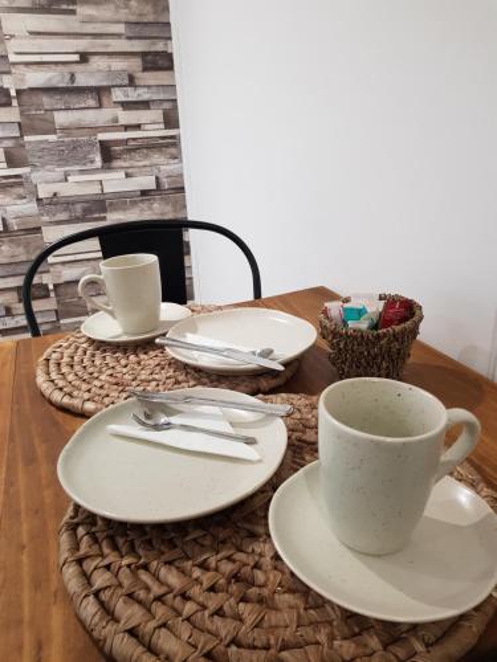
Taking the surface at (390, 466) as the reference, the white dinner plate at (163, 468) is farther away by 5.4 inches.
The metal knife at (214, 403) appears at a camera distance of 28.3 inches.
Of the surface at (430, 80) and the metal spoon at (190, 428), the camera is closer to the metal spoon at (190, 428).
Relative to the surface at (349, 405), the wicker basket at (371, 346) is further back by 7.9 inches.
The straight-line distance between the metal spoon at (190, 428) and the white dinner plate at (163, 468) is 2.3 inches.
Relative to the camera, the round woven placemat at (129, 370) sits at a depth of 34.0 inches.
